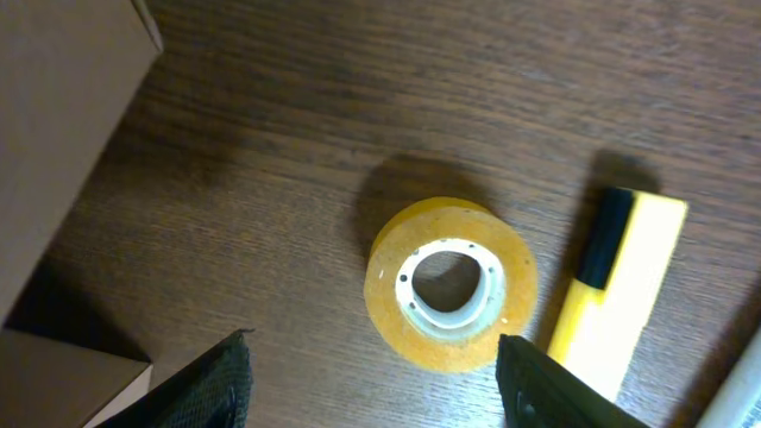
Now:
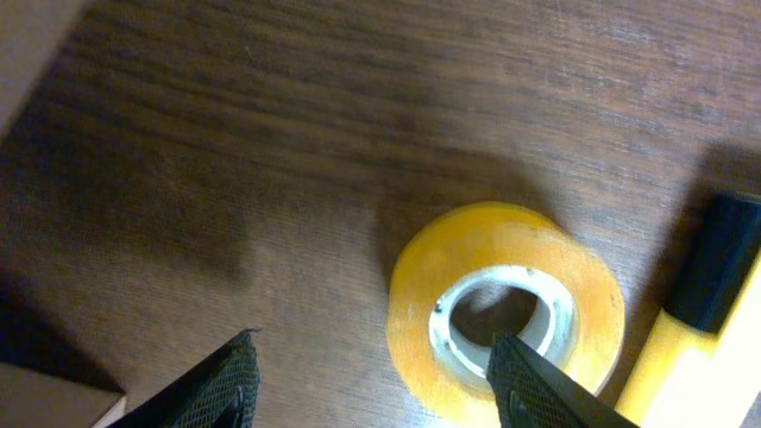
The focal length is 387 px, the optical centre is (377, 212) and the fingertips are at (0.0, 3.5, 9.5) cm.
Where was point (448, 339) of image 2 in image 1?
[412, 301]
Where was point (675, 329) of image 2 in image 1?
[582, 290]
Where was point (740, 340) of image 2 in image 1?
[619, 293]
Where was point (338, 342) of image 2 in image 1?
[327, 312]
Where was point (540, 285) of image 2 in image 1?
[477, 255]
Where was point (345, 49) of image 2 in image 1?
[332, 87]
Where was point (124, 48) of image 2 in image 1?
[166, 85]
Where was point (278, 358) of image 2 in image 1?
[278, 324]
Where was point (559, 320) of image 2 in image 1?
[493, 281]
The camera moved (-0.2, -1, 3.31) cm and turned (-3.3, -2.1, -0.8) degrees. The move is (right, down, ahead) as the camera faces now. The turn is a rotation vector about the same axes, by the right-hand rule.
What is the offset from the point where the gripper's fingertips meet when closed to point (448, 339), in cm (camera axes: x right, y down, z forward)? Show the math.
Same point in image 1: (412, 301)
Lens distortion: small
Corrected for the turn = (412, 301) rotated by (3.3, 2.1, 0.8) degrees = (425, 279)
Parallax in y = 279 - 339 = -60 px
Pixels from centre = 279 - 212 = 67 px
Depth = (focal length * move down - pixels from centre * move ahead) / parallax = (387 * (-1) - 67 * 3.31) / (-60) = (-387 - 221.77) / (-60) = -608.77 / (-60) = 10.1 cm
Right of the camera = (x - centre x) * depth / focal length = (448 - 377) * 10.1 / 387 = 1.9 cm
Down from the camera = (y - centre y) * depth / focal length = (339 - 212) * 10.1 / 387 = 3.3 cm
Offset = (right, down, depth) - fingertips = (1.9, 3.3, 10.1) - (0.0, 3.5, 9.5) = (1.9, -0.2, 0.6) cm
Is that point where the fingertips would close? maybe
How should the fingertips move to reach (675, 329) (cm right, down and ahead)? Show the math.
Same point in image 1: (582, 290)
Lens distortion: small
Corrected for the turn = (582, 290) rotated by (3.3, 2.1, 0.8) degrees = (597, 271)
Parallax in x = 597 - 675 = -78 px
Pixels from centre = 597 - 377 = 220 px
Depth = (focal length * move right - pixels from centre * move ahead) / parallax = (387 * (-0.2) - 220 * 3.31) / (-78) = (-77.4 - 728.2) / (-78) = -805.6 / (-78) = 10.3 cm
Right of the camera ~ 8.1 cm
Down from the camera ~ 3.2 cm
Offset = (right, down, depth) - fingertips = (8.1, 3.2, 10.3) - (0.0, 3.5, 9.5) = (8.1, -0.3, 0.8) cm
Is that point where the fingertips would close? no
